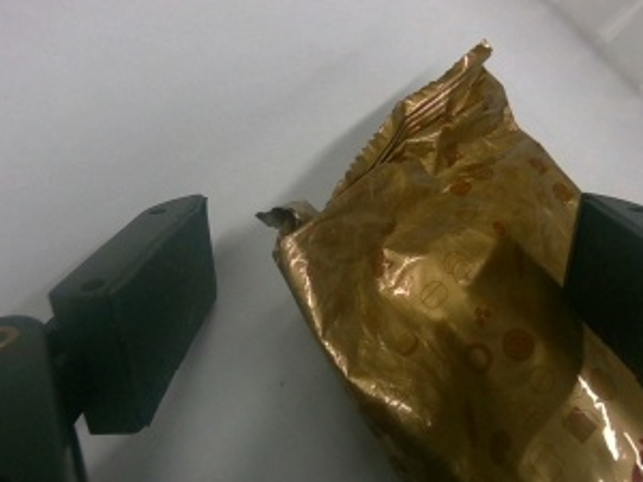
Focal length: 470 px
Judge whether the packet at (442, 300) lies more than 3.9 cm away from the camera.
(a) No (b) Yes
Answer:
(b) Yes
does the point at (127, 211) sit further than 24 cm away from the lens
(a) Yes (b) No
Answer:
(b) No
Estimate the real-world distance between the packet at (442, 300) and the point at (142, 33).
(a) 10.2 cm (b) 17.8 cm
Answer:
(a) 10.2 cm
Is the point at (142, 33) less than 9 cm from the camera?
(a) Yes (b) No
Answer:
(b) No
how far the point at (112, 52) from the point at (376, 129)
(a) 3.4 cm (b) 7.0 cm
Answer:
(b) 7.0 cm
